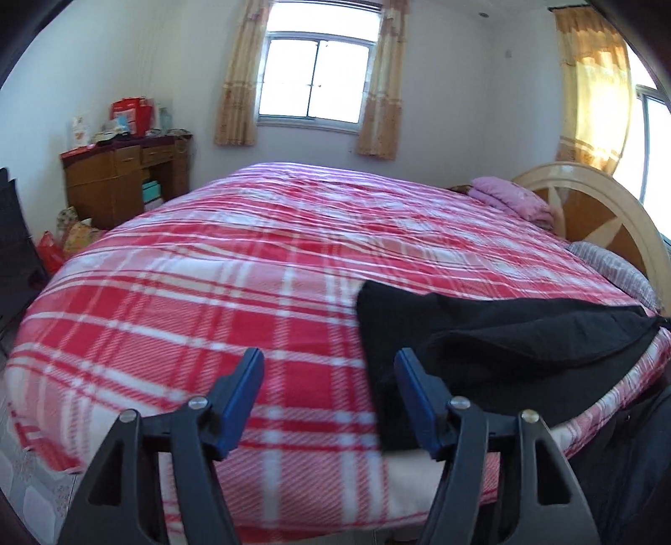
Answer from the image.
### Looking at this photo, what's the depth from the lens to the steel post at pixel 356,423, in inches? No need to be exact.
I can't find the steel post in this picture.

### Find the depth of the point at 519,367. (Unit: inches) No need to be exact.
6 inches

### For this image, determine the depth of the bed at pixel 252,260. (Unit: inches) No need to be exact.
9 inches

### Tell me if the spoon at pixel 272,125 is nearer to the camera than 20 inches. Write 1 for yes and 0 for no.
I'd need a view that shows the spoon, and this one doesn't.

